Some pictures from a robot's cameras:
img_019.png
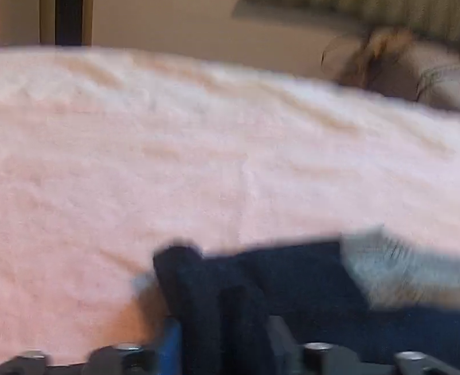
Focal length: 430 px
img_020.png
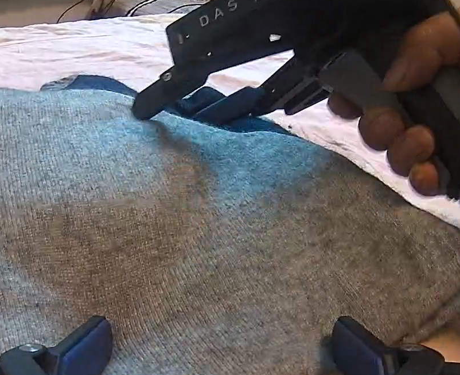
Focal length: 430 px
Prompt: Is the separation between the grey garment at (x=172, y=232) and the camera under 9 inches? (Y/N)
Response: Y

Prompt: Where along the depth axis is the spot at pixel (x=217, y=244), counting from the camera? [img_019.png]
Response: roughly 9.1 inches

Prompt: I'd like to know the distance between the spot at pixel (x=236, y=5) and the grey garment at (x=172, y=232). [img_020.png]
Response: roughly 4.1 inches

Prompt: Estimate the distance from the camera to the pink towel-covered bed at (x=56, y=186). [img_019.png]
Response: roughly 9.7 inches

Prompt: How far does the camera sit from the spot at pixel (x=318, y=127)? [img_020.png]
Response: roughly 14.0 inches

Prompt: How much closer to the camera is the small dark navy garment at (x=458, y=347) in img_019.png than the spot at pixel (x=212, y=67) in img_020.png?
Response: 1.7 inches

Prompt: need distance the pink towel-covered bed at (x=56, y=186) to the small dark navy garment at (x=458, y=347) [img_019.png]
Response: roughly 9.3 inches

